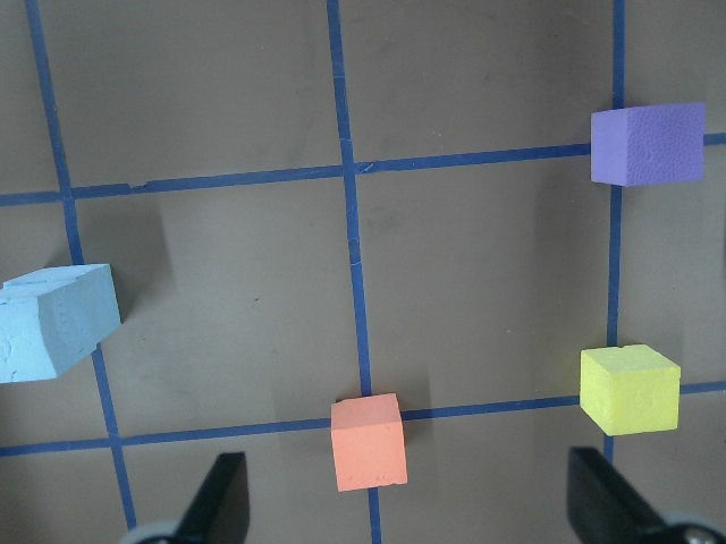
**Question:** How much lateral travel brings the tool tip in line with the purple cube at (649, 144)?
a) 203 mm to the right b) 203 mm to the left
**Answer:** a

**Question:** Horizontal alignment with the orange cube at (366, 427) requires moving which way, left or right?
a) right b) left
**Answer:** b

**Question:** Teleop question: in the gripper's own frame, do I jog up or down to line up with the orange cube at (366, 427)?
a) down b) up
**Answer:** a

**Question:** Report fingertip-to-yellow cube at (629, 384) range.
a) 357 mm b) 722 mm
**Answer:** a

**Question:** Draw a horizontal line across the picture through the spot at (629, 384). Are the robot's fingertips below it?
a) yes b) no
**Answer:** a

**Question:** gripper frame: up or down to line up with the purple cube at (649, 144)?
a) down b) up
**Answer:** b

